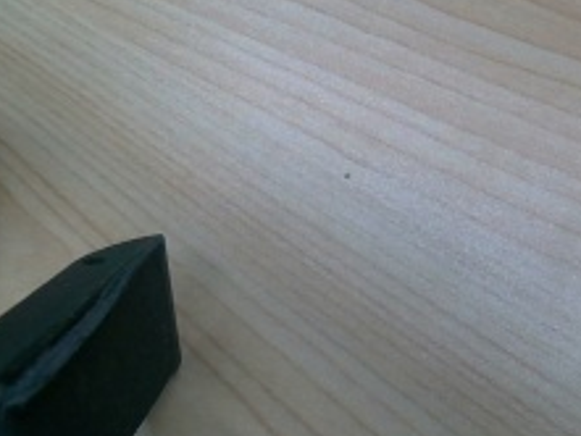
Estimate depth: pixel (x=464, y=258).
13.5 cm
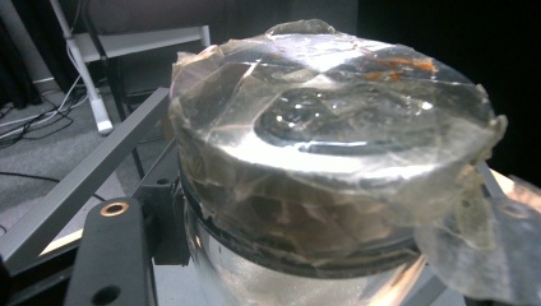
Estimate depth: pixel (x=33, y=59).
175.6 cm
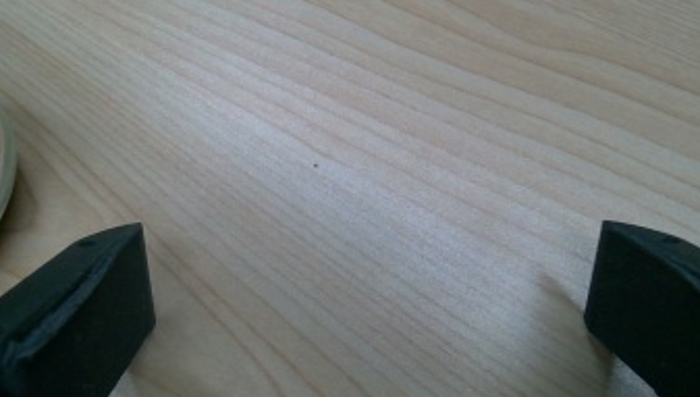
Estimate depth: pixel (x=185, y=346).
12.4 cm
